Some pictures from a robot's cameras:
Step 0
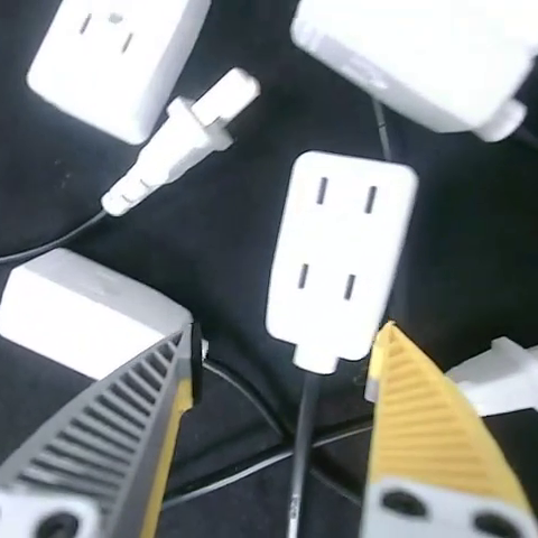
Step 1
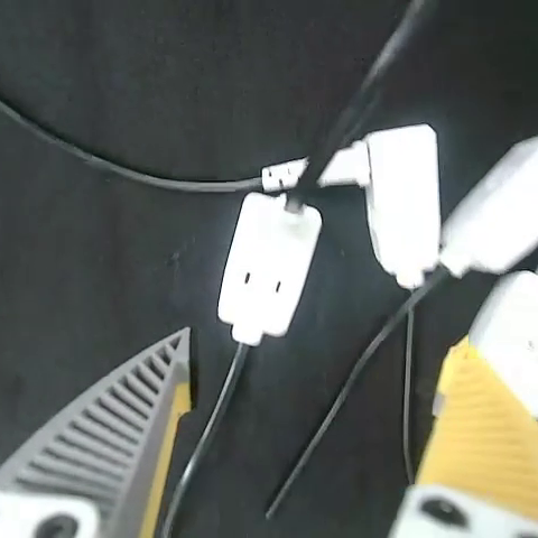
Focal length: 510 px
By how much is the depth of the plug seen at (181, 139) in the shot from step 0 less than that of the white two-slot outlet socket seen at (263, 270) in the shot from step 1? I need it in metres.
0.051
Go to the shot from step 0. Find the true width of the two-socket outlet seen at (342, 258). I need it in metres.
0.030
